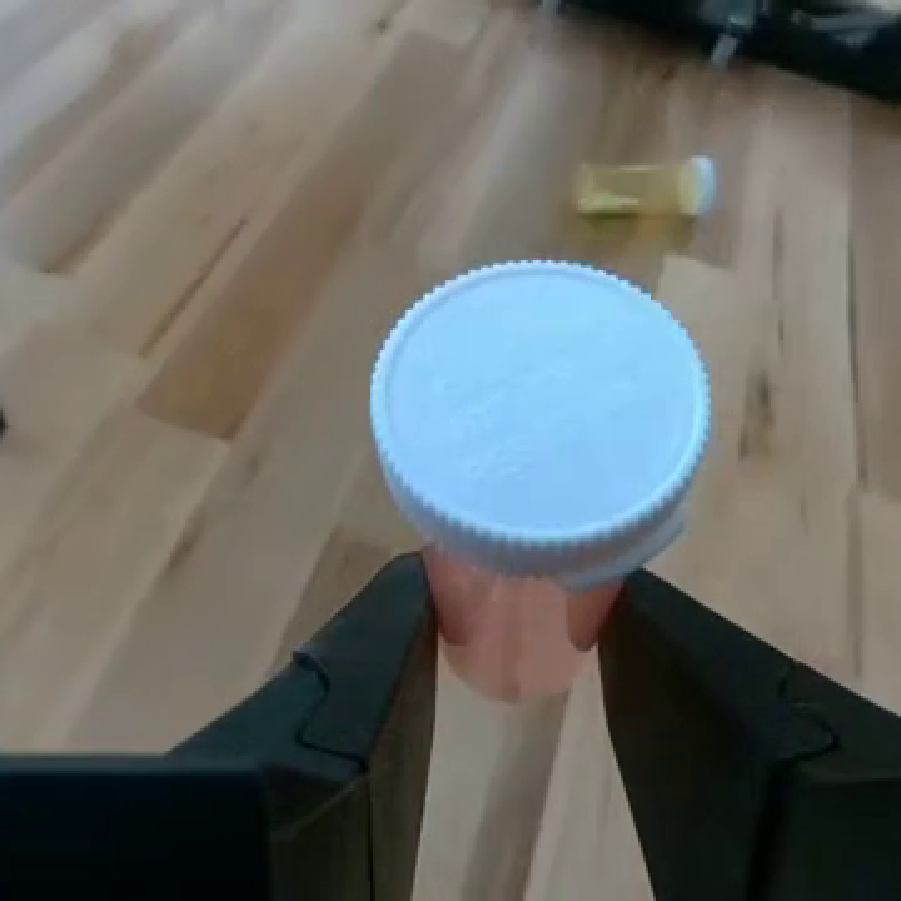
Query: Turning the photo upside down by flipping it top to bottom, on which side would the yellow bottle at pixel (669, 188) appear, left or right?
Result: right
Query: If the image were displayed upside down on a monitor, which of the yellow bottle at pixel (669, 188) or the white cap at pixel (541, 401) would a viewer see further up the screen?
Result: the white cap
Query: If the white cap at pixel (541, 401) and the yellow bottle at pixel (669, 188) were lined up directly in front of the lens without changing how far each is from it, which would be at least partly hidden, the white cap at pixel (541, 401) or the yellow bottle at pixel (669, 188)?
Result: the yellow bottle
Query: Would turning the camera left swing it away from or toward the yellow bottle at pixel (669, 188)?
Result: away from
